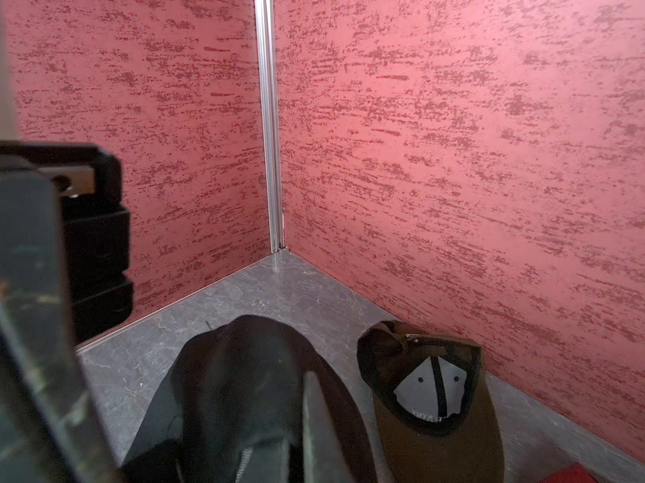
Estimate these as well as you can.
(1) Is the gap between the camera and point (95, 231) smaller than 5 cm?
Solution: nope
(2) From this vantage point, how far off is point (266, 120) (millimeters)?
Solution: 739 mm
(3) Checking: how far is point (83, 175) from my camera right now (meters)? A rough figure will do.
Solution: 0.09 m
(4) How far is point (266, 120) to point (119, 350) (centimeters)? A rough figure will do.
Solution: 63 cm
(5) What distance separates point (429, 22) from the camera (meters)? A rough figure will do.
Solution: 0.43 m
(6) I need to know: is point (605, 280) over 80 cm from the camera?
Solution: nope
